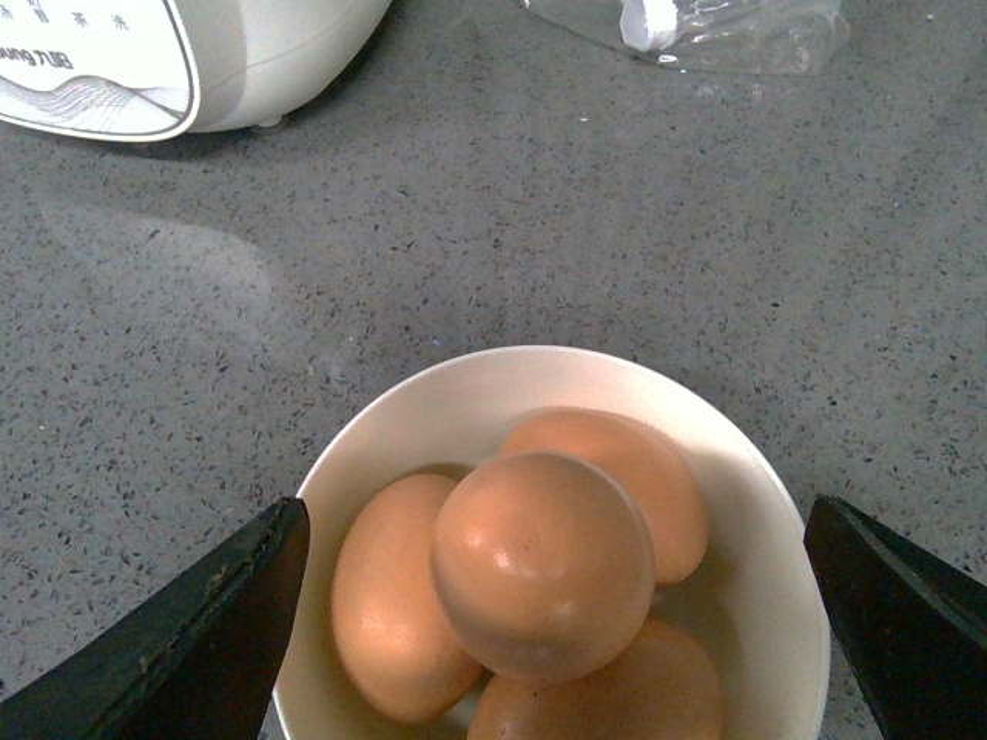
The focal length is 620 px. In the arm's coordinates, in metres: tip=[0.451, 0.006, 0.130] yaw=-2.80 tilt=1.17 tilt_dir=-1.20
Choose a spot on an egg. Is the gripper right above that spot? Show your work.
Egg: pixel (543, 571)
Spot straight below the gripper: (543, 515)
Offset right in the image ≈ 0.000 m
Offset up in the image ≈ -0.009 m
Image right, in the arm's axes = (cos(yaw), sin(yaw)) = (cos(-2.80), sin(-2.80)) = (-0.942, -0.335)
Image up, in the arm's axes = (-sin(yaw), cos(yaw)) = (0.335, -0.942)
Move = offset right × image right + offset up × image up = 0.000 × (-0.942, -0.335) + (-0.009) × (0.335, -0.942) = (-0.003, 0.008) m
Target = tip + move = (0.451, 0.006) + (-0.003, 0.008) = (0.448, 0.014) m
Length of the move = √((-0.003)² + 0.008²) = 0.009 m
Lined up (within 0.02 m)? 0.009 < 0.02, so yes
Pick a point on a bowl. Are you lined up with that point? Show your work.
Bowl: pixel (448, 415)
Spot straight below the gripper: (543, 515)
Offset right in the image ≈ -0.023 m
Offset up in the image ≈ 0.046 m
Image right, in the arm's axes = (cos(yaw), sin(yaw)) = (cos(-2.80), sin(-2.80)) = (-0.942, -0.335)
Image up, in the arm's axes = (-sin(yaw), cos(yaw)) = (0.335, -0.942)
Move = offset right × image right + offset up × image up = -0.023 × (-0.942, -0.335) + 0.046 × (0.335, -0.942) = (0.037, -0.036) m
Target = tip + move = (0.451, 0.006) + (0.037, -0.036) = (0.488, -0.030) m
Length of the move = √(0.037² + (-0.036)²) = 0.052 m
Lined up (within 0.02 m)? 0.052 ≥ 0.02, so no
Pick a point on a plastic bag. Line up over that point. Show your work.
Plastic bag: pixel (762, 37)
Spot straight below the gripper: (543, 515)
Offset right in the image ≈ 0.119 m
Offset up in the image ≈ 0.275 m
Image right, in the arm's axes = (cos(yaw), sin(yaw)) = (cos(-2.80), sin(-2.80)) = (-0.942, -0.335)
Image up, in the arm's axes = (-sin(yaw), cos(yaw)) = (0.335, -0.942)
Move = offset right × image right + offset up × image up = 0.119 × (-0.942, -0.335) + 0.275 × (0.335, -0.942) = (-0.020, -0.299) m
Target = tip + move = (0.451, 0.006) + (-0.020, -0.299) = (0.431, -0.293) m
Length of the move = √((-0.020)² + (-0.299)²) = 0.300 m
Lined up before the move (within 0.02 m)? 0.300 ≥ 0.02, so no
